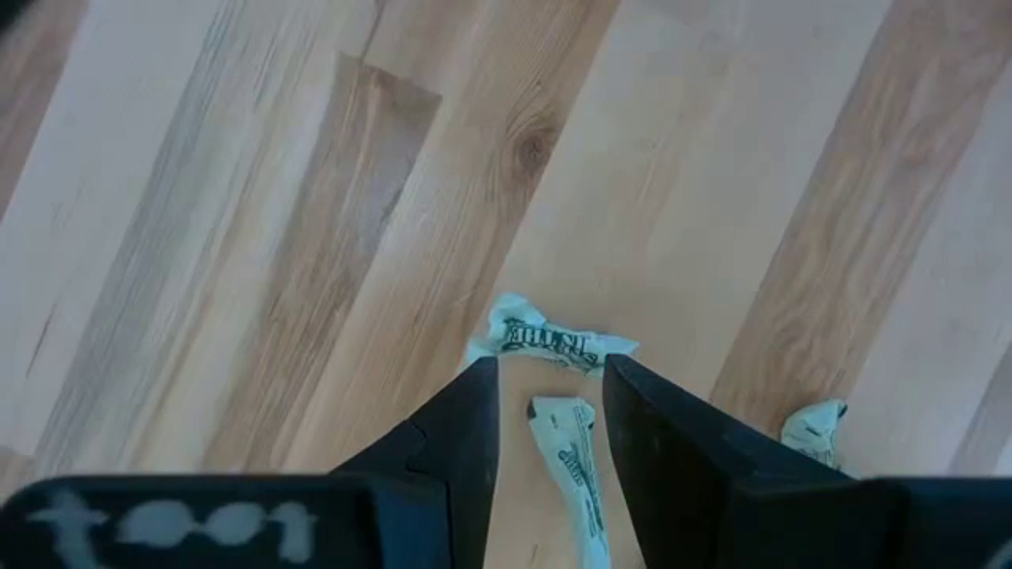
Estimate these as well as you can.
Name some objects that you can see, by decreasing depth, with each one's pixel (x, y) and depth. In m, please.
1. light green candy wrapper: [562, 429], 0.179 m
2. light green candy wrapper: [514, 327], 0.179 m
3. light green candy wrapper: [811, 430], 0.177 m

